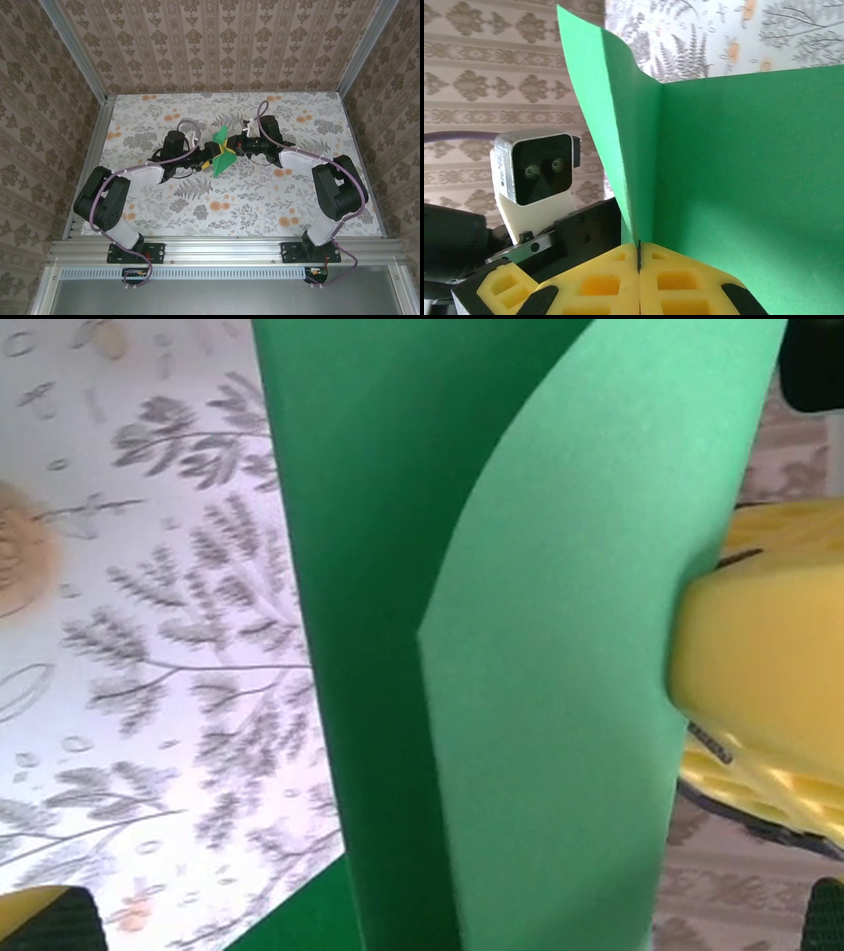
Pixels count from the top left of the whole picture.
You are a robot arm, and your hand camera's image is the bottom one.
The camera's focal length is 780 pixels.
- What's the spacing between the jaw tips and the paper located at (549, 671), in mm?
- 38 millimeters.
